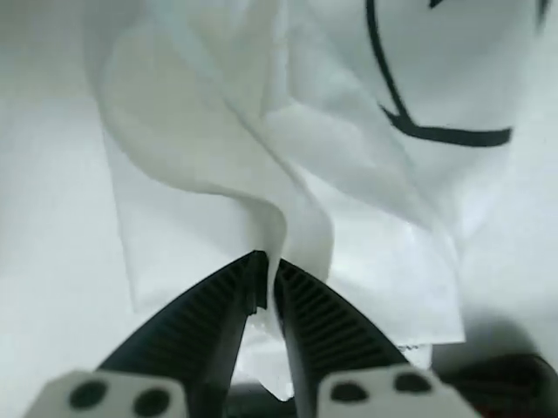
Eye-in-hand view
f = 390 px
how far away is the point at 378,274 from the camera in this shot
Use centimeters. 15.2 cm
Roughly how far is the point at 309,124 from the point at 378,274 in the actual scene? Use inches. 2.5 in
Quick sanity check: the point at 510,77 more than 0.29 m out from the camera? no
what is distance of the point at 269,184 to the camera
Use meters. 0.144 m
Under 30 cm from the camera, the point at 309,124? yes
